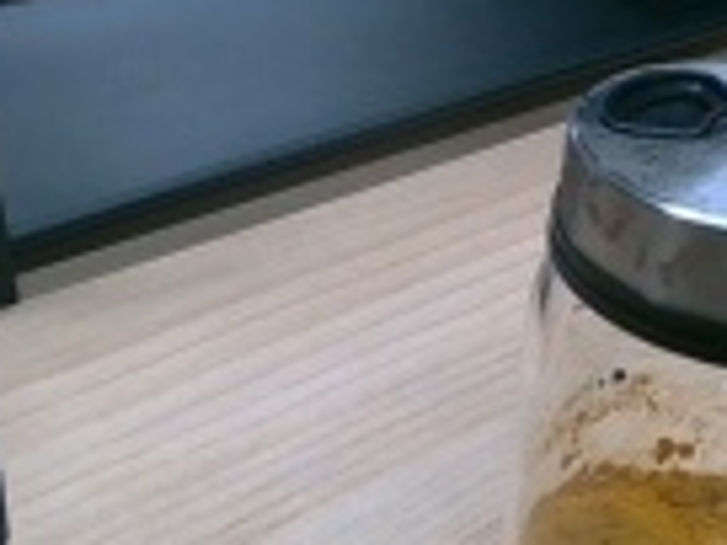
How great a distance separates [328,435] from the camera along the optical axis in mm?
303

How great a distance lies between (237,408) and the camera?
0.31 m

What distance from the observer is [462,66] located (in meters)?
0.48

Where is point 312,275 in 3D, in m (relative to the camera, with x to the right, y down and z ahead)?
(-0.016, 0.001, 0.369)

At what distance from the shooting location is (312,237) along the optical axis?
0.39 metres

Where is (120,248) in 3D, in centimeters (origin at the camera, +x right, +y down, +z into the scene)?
(-7.8, -0.8, 37.8)

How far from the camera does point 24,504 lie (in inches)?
10.99

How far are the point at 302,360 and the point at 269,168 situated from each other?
3.59 inches

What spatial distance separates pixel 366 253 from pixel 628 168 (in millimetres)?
214

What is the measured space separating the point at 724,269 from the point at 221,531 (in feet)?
0.50

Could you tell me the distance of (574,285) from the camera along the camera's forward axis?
0.18 metres

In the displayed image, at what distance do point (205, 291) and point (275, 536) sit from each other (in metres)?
0.11

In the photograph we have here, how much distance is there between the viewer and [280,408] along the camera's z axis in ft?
1.02

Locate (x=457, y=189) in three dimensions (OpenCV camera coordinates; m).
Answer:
(0.034, -0.030, 0.420)

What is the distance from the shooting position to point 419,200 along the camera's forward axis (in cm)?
41.1

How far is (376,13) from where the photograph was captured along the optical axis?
1.719ft

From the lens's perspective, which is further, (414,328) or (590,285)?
(414,328)

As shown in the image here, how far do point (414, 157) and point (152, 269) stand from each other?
0.388 feet

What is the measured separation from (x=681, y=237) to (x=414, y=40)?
35.1 cm
